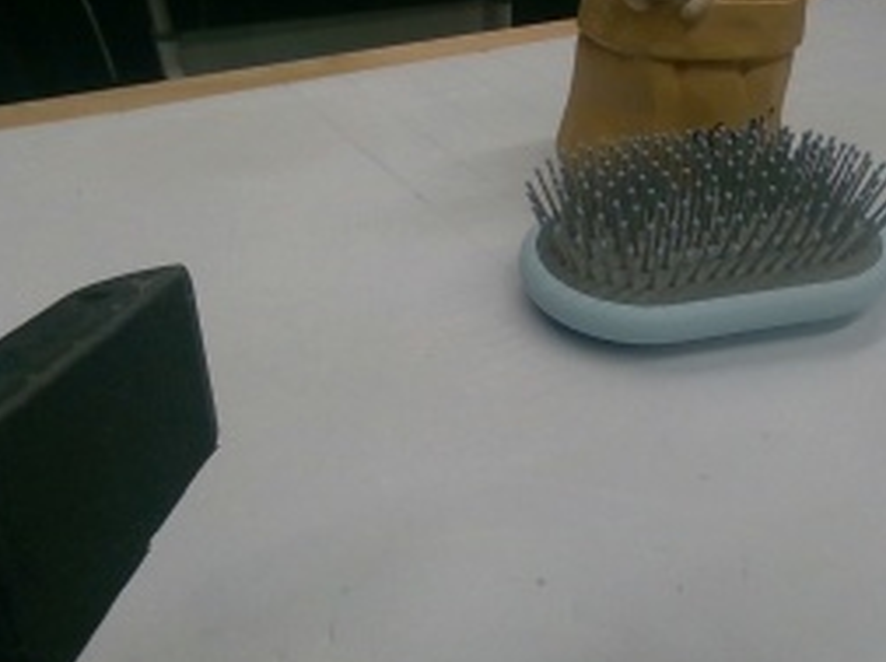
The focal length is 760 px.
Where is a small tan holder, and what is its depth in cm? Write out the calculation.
Location: (667, 75)
Opposite edges: (576, 58), (793, 51)
Size in the image = sqrt((793 - 576)**2 + (58 - 51)**2) = 217 px
Actual size ~ 7.4 cm
Depth = focal length * actual size / size in the image = 760 * 7.4 / 217 = 25.9 cm
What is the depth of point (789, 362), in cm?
21.9
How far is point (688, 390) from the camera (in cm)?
20.7
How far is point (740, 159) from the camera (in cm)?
23.3
